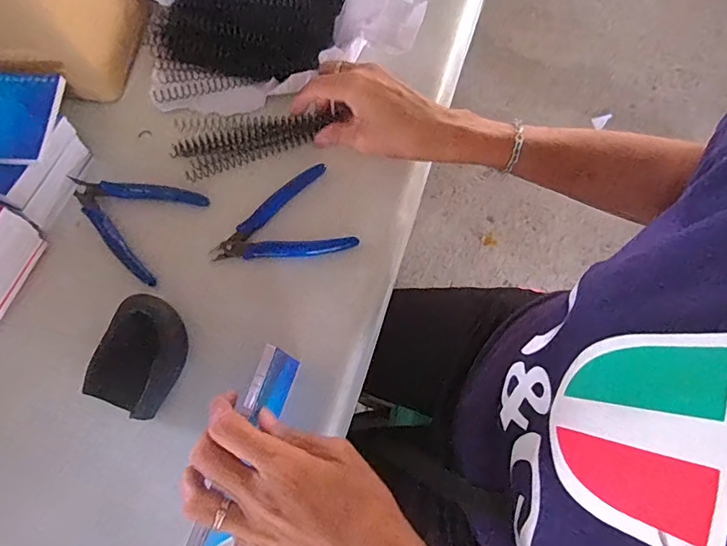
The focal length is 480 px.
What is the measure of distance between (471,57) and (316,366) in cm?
126.9

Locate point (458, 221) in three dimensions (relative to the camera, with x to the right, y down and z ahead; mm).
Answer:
(252, -138, 1272)

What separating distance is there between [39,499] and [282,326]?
0.214 meters

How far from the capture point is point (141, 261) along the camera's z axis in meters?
0.403

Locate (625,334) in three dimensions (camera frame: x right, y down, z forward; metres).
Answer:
(0.143, 0.034, 0.263)

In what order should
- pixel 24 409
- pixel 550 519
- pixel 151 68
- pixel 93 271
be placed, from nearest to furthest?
pixel 550 519 < pixel 24 409 < pixel 93 271 < pixel 151 68

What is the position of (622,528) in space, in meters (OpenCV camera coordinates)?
(0.122, 0.120, 0.228)

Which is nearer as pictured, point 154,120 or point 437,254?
point 154,120

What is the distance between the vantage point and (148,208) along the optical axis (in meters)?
0.413

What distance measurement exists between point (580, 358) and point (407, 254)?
0.935 meters

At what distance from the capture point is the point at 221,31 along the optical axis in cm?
44.0

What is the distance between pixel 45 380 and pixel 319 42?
374mm

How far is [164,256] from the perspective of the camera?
16.02 inches

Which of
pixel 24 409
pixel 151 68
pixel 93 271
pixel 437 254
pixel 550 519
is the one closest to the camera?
pixel 550 519

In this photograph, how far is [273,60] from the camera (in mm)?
442

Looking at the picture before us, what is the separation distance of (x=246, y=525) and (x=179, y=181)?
29.0cm

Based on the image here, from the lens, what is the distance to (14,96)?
15.08 inches

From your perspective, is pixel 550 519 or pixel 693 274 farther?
pixel 550 519

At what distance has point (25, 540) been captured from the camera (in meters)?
0.340

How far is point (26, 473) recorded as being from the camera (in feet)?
1.164

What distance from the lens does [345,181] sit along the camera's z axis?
427 millimetres

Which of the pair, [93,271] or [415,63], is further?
[415,63]

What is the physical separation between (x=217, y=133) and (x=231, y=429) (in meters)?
0.273
